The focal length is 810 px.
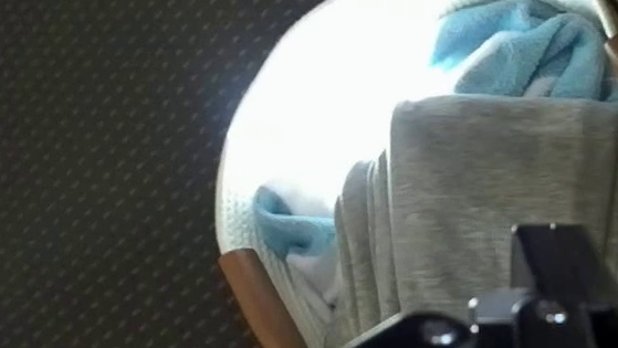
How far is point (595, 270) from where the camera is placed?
0.140 m

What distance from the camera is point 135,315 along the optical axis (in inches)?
45.40

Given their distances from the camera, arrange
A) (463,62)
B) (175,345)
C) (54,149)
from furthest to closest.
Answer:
(54,149) > (175,345) > (463,62)

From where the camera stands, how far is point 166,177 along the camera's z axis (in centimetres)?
117.6

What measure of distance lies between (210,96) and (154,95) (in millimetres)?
99

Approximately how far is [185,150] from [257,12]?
21.8 centimetres

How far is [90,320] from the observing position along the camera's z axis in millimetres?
1190

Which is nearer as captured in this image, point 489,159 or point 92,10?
point 489,159

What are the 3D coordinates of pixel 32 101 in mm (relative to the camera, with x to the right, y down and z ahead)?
(-425, -112, 1336)

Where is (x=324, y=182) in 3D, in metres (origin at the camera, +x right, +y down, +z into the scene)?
(0.014, 0.008, 0.703)

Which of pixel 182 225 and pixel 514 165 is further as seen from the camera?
pixel 182 225

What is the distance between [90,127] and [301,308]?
0.684 m

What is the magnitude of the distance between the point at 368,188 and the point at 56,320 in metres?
0.739

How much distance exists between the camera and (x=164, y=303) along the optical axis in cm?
113.2

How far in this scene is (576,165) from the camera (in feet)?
1.860

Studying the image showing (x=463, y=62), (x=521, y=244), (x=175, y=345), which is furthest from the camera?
(x=175, y=345)

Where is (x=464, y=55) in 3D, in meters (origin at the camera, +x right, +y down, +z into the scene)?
(0.139, -0.105, 0.714)

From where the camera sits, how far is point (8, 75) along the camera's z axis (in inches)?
54.07

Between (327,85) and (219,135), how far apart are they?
1.504ft

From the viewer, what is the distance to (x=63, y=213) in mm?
1258

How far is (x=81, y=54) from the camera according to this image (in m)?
1.305

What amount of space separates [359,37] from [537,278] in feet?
1.909

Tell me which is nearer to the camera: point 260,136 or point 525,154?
point 525,154
